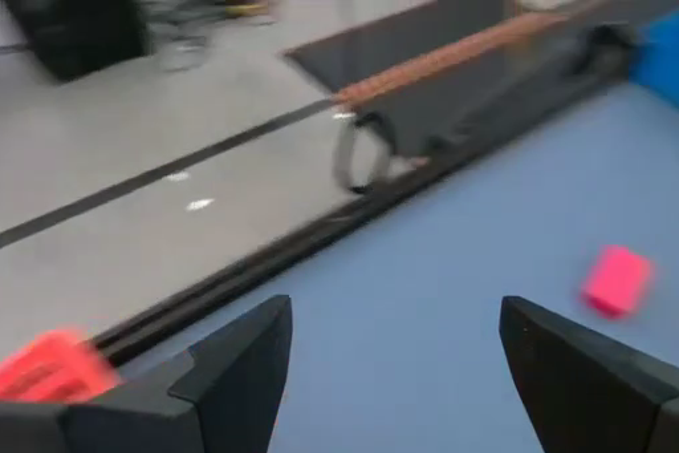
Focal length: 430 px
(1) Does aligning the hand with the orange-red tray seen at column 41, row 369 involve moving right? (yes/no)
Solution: no
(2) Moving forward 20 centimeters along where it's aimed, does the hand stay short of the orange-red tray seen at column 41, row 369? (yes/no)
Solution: no
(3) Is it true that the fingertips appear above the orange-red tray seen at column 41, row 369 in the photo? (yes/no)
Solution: yes
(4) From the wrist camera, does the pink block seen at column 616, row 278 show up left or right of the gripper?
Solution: right
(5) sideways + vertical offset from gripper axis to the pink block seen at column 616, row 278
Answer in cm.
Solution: right: 19 centimeters; down: 9 centimeters
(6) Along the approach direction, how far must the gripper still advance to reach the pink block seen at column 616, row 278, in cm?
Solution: 21 centimeters
